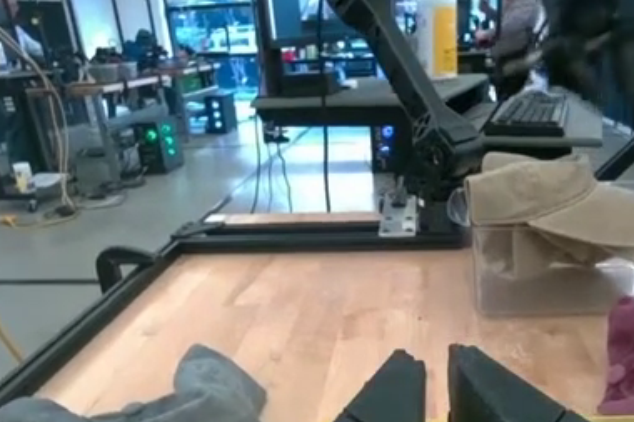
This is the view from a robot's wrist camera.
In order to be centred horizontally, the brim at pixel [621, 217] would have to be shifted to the left.
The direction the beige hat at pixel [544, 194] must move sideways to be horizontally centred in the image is left.
